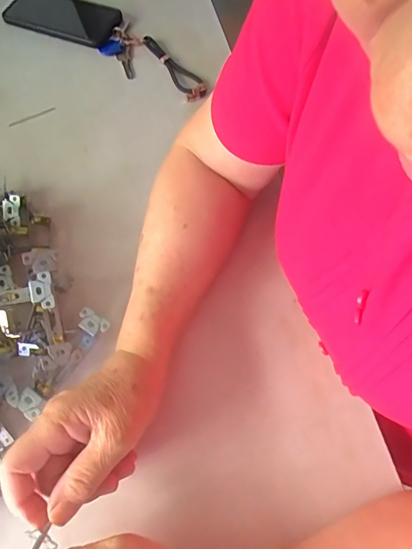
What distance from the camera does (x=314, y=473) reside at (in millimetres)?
345

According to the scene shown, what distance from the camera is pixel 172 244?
1.189 ft

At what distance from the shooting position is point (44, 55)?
57.2cm

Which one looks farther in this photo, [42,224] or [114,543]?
[42,224]

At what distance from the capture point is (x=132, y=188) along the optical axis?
490 mm

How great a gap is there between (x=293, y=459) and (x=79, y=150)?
421mm

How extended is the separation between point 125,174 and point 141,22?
0.875ft

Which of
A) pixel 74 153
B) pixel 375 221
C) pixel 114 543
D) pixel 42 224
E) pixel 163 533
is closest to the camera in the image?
pixel 375 221

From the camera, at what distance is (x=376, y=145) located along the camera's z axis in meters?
0.227

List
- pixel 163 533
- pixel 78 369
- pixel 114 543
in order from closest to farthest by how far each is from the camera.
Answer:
pixel 114 543
pixel 163 533
pixel 78 369

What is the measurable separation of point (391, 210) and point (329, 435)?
227mm

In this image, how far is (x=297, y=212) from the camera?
29.3 centimetres

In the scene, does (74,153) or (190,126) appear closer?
(190,126)

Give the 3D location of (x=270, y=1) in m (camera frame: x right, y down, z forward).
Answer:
(0.043, -0.183, 0.264)

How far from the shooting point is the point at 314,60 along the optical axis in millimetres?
247

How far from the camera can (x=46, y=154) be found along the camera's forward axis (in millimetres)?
479

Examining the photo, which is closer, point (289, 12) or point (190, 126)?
point (289, 12)

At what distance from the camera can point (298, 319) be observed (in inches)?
15.83

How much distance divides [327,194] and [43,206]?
308mm

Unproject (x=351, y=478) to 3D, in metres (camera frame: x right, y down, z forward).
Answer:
(0.125, 0.177, 0.340)

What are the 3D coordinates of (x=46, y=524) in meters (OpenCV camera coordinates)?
(-0.108, 0.170, 0.268)

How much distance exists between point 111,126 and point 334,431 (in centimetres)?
44.3

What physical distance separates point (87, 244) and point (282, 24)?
0.947 feet
